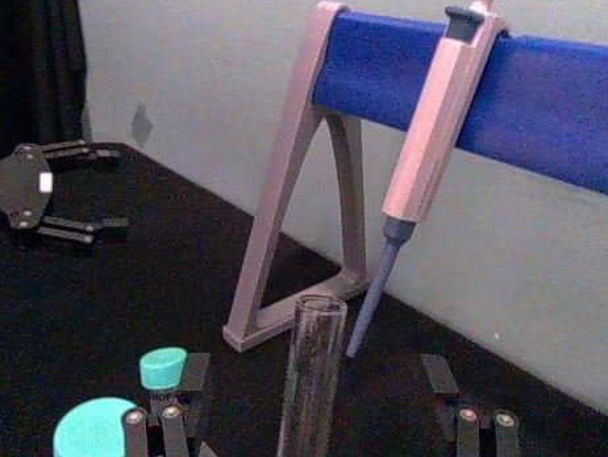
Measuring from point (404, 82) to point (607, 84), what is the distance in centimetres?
11.3

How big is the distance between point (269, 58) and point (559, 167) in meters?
0.392

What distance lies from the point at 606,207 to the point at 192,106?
527mm

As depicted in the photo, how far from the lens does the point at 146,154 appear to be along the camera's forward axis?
33.13 inches

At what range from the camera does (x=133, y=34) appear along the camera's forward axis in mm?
772

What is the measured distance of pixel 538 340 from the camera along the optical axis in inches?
17.19

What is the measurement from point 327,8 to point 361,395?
0.286 metres

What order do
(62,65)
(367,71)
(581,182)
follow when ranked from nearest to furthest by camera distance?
(581,182) < (367,71) < (62,65)

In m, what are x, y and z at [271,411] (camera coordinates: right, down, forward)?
(-0.023, 0.131, 0.377)

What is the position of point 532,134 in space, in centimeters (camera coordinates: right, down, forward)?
(12.0, -4.9, 27.2)

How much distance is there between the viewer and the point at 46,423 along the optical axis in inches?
13.70

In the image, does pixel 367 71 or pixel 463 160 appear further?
pixel 463 160

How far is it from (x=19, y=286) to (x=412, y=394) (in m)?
0.368

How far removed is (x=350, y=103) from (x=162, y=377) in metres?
0.218

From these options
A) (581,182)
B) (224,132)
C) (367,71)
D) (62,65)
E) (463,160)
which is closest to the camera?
(581,182)

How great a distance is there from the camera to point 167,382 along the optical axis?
8.95 inches

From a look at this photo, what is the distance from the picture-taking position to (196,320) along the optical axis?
46.2 cm

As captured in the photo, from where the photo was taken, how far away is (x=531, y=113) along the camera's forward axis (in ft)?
0.893

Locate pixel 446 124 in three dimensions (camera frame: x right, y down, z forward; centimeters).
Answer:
(7.7, -5.7, 28.0)

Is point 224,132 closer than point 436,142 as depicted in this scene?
No

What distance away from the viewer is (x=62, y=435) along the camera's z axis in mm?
192

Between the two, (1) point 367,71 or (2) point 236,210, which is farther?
(2) point 236,210

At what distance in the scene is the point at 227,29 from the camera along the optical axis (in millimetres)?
618
